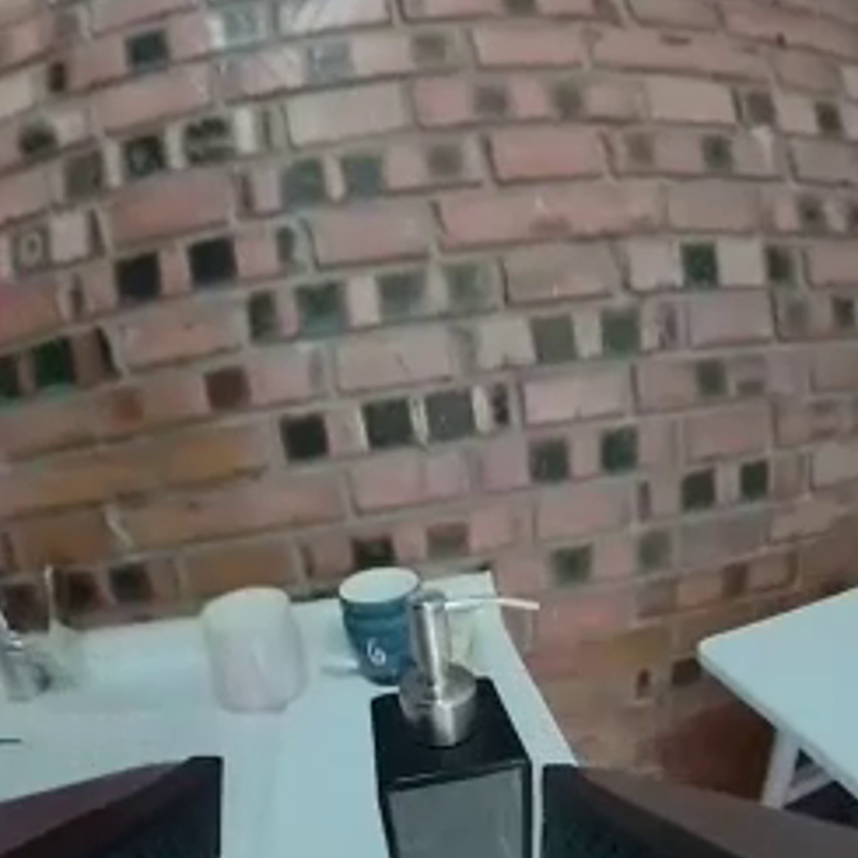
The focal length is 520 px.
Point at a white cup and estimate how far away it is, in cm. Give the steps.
Location: (257, 649)
Edge pixels: (209, 659), (302, 643)
Span in the image = √((302 − 209)² + (659 − 643)²) = 94 px
True span ≈ 8.4 cm
Distance = focal length × true span / span in the image = 520 × 8.4 / 94 = 46.5 cm
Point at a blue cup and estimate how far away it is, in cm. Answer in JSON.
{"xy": [386, 618], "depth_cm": 44.3}
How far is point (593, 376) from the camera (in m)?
0.50
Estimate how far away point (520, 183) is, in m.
0.45
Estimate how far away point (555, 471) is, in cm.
52.6
